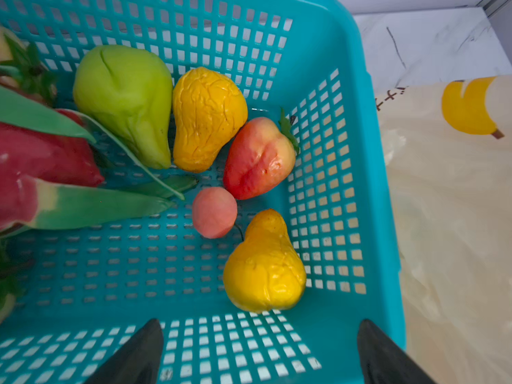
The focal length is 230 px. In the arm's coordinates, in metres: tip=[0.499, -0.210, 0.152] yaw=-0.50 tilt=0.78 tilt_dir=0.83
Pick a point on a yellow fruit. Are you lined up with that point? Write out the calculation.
Yellow fruit: at (265, 276)
Going straight down, the gripper lands at: (232, 307)
Error right in the image ≈ 0.018 m
Error up in the image ≈ 0.021 m
Image right, in the arm's axes = (cos(yaw), sin(yaw)) = (cos(-0.50), sin(-0.50)) = (0.878, -0.479)
Image up, in the arm's axes = (-sin(yaw), cos(yaw)) = (0.479, 0.878)
Move = error right × image right + error up × image up = 0.018 × (0.878, -0.479) + 0.021 × (0.479, 0.878) = (0.026, 0.010) m
New position = tip + move = (0.499, -0.210) + (0.026, 0.010) = (0.525, -0.200) m
Distance to move = √(0.026² + 0.010²) = 0.028 m
Lined up (within 0.02 m)? 0.028 ≥ 0.02, so no
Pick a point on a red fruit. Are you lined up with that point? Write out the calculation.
Red fruit: at (215, 204)
Going straight down, the gripper lands at: (232, 307)
Error right in the image ≈ -0.018 m
Error up in the image ≈ 0.076 m
Image right, in the arm's axes = (cos(yaw), sin(yaw)) = (cos(-0.50), sin(-0.50)) = (0.878, -0.479)
Image up, in the arm's axes = (-sin(yaw), cos(yaw)) = (0.479, 0.878)
Move = error right × image right + error up × image up = -0.018 × (0.878, -0.479) + 0.076 × (0.479, 0.878) = (0.021, 0.075) m
New position = tip + move = (0.499, -0.210) + (0.021, 0.075) = (0.520, -0.135) m
Distance to move = √(0.021² + 0.075²) = 0.078 m
Lined up (within 0.02 m)? 0.078 ≥ 0.02, so no
